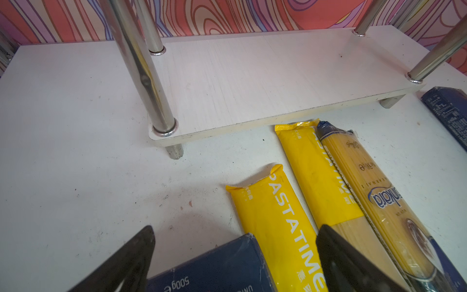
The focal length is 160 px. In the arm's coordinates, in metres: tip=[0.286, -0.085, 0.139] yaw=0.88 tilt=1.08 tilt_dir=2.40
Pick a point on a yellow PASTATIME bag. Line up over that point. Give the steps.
Yellow PASTATIME bag: at (334, 208)
Going straight down, the gripper lands at: (227, 246)
Error right in the picture: about 0.140 m
Error up in the picture: about 0.043 m
Picture right, in the arm's axes = (cos(yaw), sin(yaw)) = (cos(0.88), sin(0.88)) = (0.637, 0.771)
Picture up, in the arm's axes = (-sin(yaw), cos(yaw)) = (-0.771, 0.637)
Move = error right * picture right + error up * picture up = 0.140 * (0.637, 0.771) + 0.043 * (-0.771, 0.637) = (0.056, 0.135) m
Goal = tip + move = (0.286, -0.085) + (0.056, 0.135) = (0.342, 0.050) m
Distance to move = sqrt(0.056^2 + 0.135^2) = 0.146 m
Lined up to begin with (within 0.02 m)? 0.146 >= 0.02, so no
